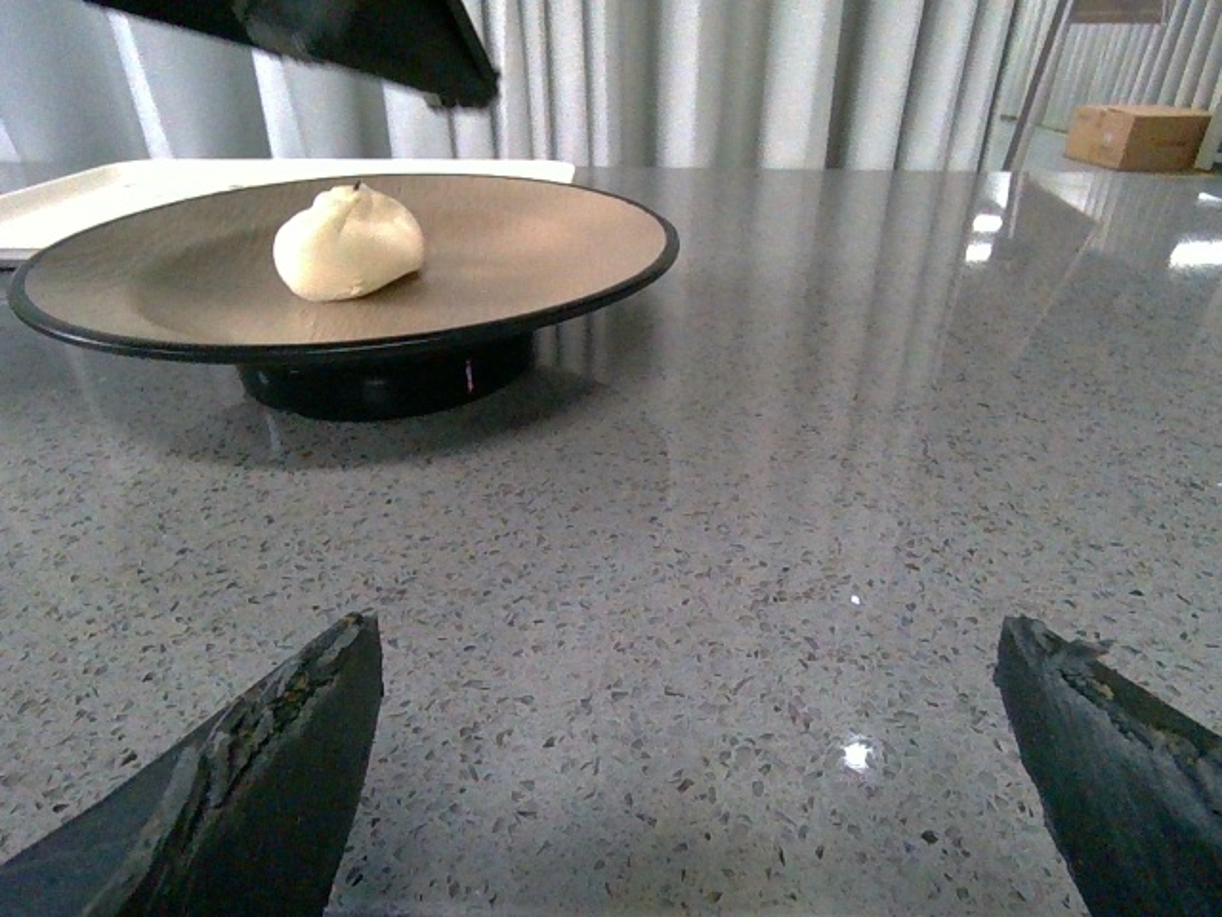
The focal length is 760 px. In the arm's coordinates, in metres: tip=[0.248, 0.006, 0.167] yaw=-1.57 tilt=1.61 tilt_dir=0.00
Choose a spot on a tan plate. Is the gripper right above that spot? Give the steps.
Tan plate: at (176, 281)
Going straight down, the gripper lands at: (669, 853)
Offset right in the image ≈ -0.170 m
Offset up in the image ≈ 0.203 m
Image right, in the arm's axes = (cos(yaw), sin(yaw)) = (cos(-1.57), sin(-1.57)) = (0.001, -1.000)
Image up, in the arm's axes = (-sin(yaw), cos(yaw)) = (1.000, 0.001)
Move = offset right * image right + offset up * image up = -0.170 * (0.001, -1.000) + 0.203 * (1.000, 0.001) = (0.203, 0.170) m
New position = tip + move = (0.248, 0.006) + (0.203, 0.170) = (0.451, 0.176) m
Distance to move = sqrt(0.203^2 + 0.170^2) = 0.265 m
Lined up (within 0.02 m)? 0.265 >= 0.02, so no
